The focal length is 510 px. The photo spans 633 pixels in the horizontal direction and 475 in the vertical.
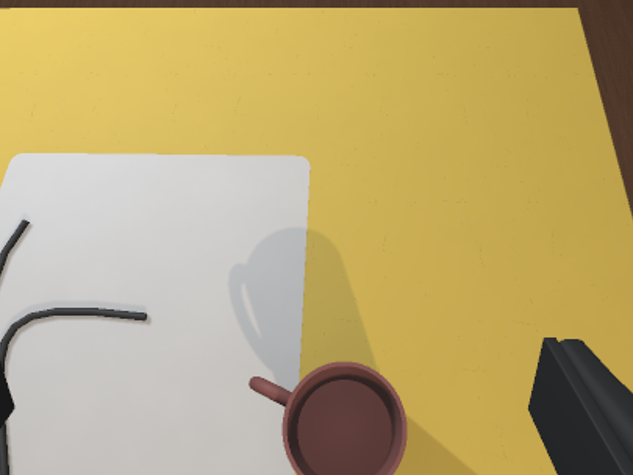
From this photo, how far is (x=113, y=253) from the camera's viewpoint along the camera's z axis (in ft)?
1.613

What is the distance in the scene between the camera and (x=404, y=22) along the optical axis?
0.579 m

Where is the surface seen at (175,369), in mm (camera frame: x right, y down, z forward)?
(-119, 111, 451)

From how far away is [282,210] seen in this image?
1.638ft

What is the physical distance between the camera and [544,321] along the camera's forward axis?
44.9 centimetres

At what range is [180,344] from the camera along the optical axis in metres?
0.458

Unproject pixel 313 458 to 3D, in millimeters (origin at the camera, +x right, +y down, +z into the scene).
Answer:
(-2, 171, 417)

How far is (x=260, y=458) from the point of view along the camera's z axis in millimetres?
423

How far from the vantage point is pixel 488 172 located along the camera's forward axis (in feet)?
1.650

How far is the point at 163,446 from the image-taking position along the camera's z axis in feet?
1.411
